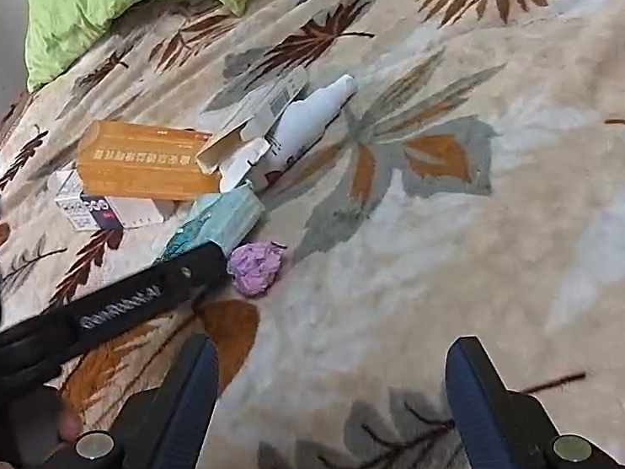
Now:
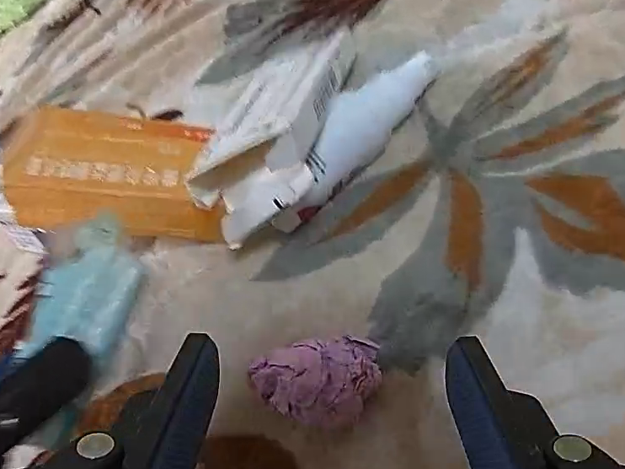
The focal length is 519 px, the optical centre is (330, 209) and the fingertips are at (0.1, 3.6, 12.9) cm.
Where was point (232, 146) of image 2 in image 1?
[221, 135]
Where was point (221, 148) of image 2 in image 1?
[215, 138]
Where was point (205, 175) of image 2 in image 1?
[205, 153]
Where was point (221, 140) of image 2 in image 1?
[216, 136]
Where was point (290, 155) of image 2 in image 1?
[255, 132]
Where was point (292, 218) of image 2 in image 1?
[262, 179]
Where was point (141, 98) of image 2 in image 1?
[164, 123]
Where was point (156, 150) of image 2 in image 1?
[176, 145]
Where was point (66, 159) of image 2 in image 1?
[119, 150]
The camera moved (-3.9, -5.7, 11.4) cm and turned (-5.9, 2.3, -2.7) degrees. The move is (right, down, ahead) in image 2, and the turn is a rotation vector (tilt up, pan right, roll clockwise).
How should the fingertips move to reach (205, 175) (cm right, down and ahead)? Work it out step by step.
In image 1: (205, 153)
Lens distortion: small
Corrected for the turn = (205, 153) rotated by (5.9, -2.3, 2.7) degrees = (184, 91)
Disparity in y = 91 - 175 = -84 px
Pixels from centre = 91 - 209 = -118 px
Depth = (focal length · move down - pixels from centre · move ahead) / disparity = (519 · (-5.7) - (-118) · 11.4) / (-84) = (-2958.3 - (-1345.2)) / (-84) = -1613.1 / (-84) = 19.2 cm
Right of the camera = (x - centre x) · depth / focal length = (205 - 330) · 19.2 / 519 = -4.6 cm
Down from the camera = (y - centre y) · depth / focal length = (175 - 209) · 19.2 / 519 = -1.3 cm
Offset = (right, down, depth) - fingertips = (-4.6, -1.3, 19.2) - (0.1, 3.6, 12.9) = (-4.7, -4.9, 6.3) cm
If I closed now, would that point be between the fingertips? no
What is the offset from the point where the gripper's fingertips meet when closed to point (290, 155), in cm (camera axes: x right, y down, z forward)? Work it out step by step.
In image 1: (255, 132)
Lens distortion: small
Corrected for the turn = (255, 132) rotated by (5.9, -2.3, 2.7) degrees = (237, 72)
Disparity in y = 72 - 155 = -83 px
Pixels from centre = 72 - 209 = -137 px
Depth = (focal length · move down - pixels from centre · move ahead) / disparity = (519 · (-5.7) - (-137) · 11.4) / (-83) = (-2958.3 - (-1561.8)) / (-83) = -1396.5 / (-83) = 16.8 cm
Right of the camera = (x - centre x) · depth / focal length = (290 - 330) · 16.8 / 519 = -1.3 cm
Down from the camera = (y - centre y) · depth / focal length = (155 - 209) · 16.8 / 519 = -1.7 cm
Offset = (right, down, depth) - fingertips = (-1.3, -1.7, 16.8) - (0.1, 3.6, 12.9) = (-1.4, -5.3, 3.9) cm
If I closed now, would that point be between the fingertips? no
